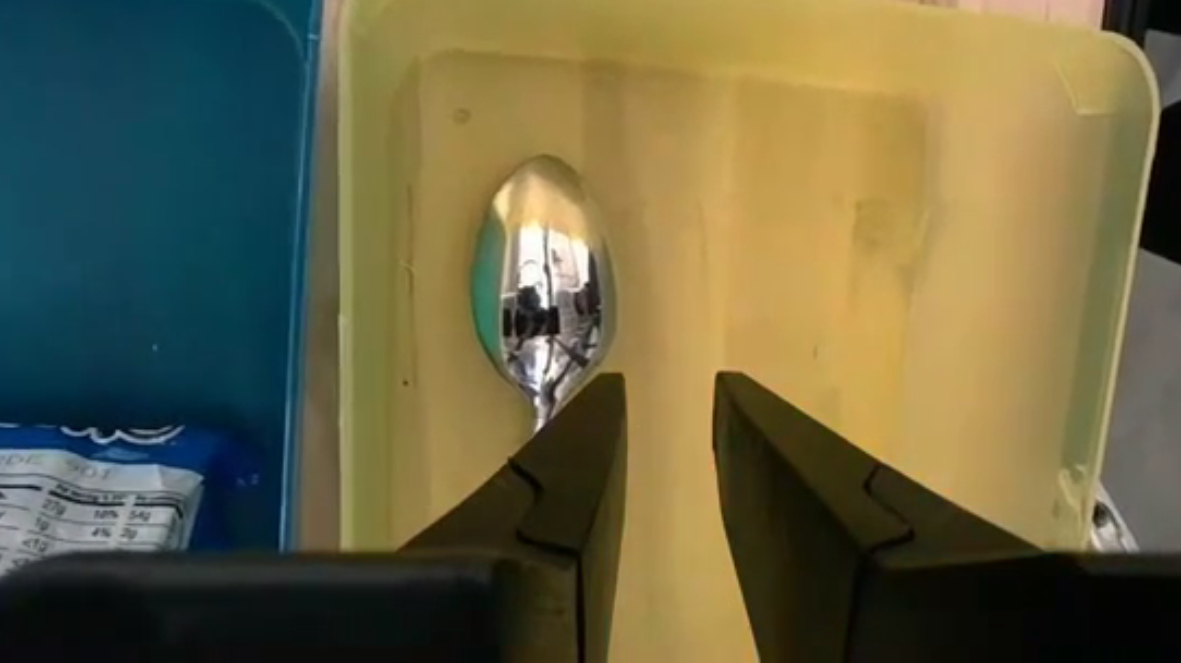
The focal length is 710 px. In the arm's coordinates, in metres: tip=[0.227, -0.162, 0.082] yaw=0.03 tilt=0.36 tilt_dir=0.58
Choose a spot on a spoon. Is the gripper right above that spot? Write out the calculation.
Spoon: at (541, 304)
Spot straight below the gripper: (561, 308)
Gap right in the image ≈ -0.005 m
Gap up in the image ≈ 0.002 m
Image right, in the arm's axes = (cos(yaw), sin(yaw)) = (cos(0.03), sin(0.03)) = (1.000, 0.030)
Image up, in the arm's axes = (-sin(yaw), cos(yaw)) = (-0.030, 1.000)
Move = gap right · image right + gap up · image up = -0.005 · (1.000, 0.030) + 0.002 · (-0.030, 1.000) = (-0.005, 0.002) m
Target = tip + move = (0.227, -0.162) + (-0.005, 0.002) = (0.222, -0.160) m
Distance to move = √((-0.005)² + 0.002²) = 0.005 m
Lined up (within 0.02 m)? 0.005 < 0.02, so yes
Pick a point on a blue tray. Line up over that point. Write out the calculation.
Blue tray: at (103, 162)
Spot straight below the gripper: (561, 308)
Gap right in the image ≈ -0.104 m
Gap up in the image ≈ 0.037 m
Image right, in the arm's axes = (cos(yaw), sin(yaw)) = (cos(0.03), sin(0.03)) = (1.000, 0.030)
Image up, in the arm's axes = (-sin(yaw), cos(yaw)) = (-0.030, 1.000)
Move = gap right · image right + gap up · image up = -0.104 · (1.000, 0.030) + 0.037 · (-0.030, 1.000) = (-0.105, 0.034) m
Target = tip + move = (0.227, -0.162) + (-0.105, 0.034) = (0.122, -0.128) m
Distance to move = √((-0.105)² + 0.034²) = 0.110 m
Lined up to begin with (within 0.02 m)? 0.110 ≥ 0.02, so no
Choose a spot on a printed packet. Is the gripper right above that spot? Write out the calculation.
Printed packet: at (38, 500)
Spot straight below the gripper: (561, 308)
Gap right in the image ≈ -0.113 m
Gap up in the image ≈ -0.032 m
Image right, in the arm's axes = (cos(yaw), sin(yaw)) = (cos(0.03), sin(0.03)) = (1.000, 0.030)
Image up, in the arm's axes = (-sin(yaw), cos(yaw)) = (-0.030, 1.000)
Move = gap right · image right + gap up · image up = -0.113 · (1.000, 0.030) + (-0.032) · (-0.030, 1.000) = (-0.112, -0.035) m
Target = tip + move = (0.227, -0.162) + (-0.112, -0.035) = (0.115, -0.197) m
Distance to move = √((-0.112)² + (-0.035)²) = 0.117 m
Lined up (within 0.02 m)? 0.117 ≥ 0.02, so no
